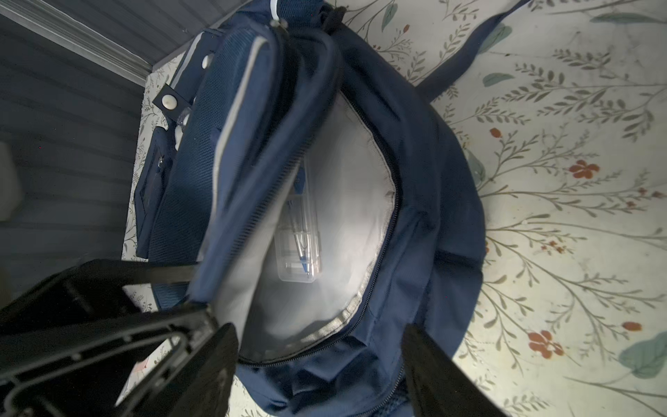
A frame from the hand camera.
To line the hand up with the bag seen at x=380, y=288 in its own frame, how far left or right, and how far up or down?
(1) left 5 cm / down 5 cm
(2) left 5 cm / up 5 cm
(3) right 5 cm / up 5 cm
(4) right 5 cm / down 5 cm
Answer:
(4)
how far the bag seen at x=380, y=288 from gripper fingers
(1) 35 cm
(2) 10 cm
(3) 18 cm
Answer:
(2)
